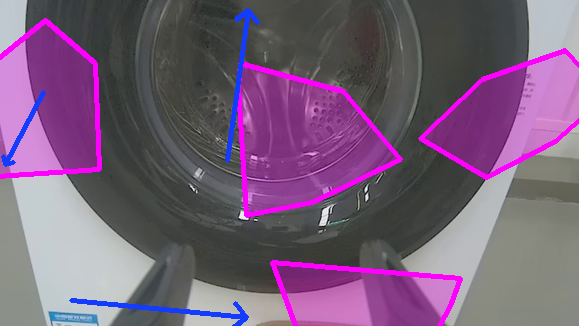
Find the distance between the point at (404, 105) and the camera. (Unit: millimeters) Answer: 470 millimetres
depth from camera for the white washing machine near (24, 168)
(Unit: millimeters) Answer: 466 millimetres
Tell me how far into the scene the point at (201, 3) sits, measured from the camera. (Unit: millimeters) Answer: 428 millimetres
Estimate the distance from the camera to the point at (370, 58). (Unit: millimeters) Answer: 454 millimetres
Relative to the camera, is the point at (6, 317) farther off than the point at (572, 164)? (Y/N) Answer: N
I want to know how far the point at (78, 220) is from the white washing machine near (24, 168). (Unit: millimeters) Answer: 85 millimetres
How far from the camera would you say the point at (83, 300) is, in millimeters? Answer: 553 millimetres
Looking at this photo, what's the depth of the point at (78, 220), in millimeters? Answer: 498 millimetres
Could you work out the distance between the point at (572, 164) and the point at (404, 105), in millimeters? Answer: 1280 millimetres
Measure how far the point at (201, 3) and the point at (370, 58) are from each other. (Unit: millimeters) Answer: 182 millimetres
